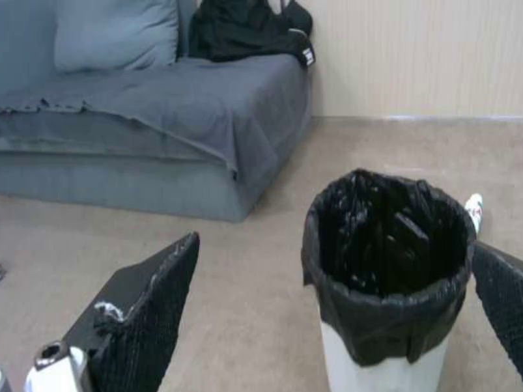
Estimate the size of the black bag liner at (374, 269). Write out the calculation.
True size ≈ 20.9 cm
Endpoints: (301, 256), (465, 286)
Size in the image = √((465 - 301)² + (286 - 256)²) = 167 px
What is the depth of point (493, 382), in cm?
57.2
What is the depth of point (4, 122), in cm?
115.2
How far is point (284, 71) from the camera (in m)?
1.132
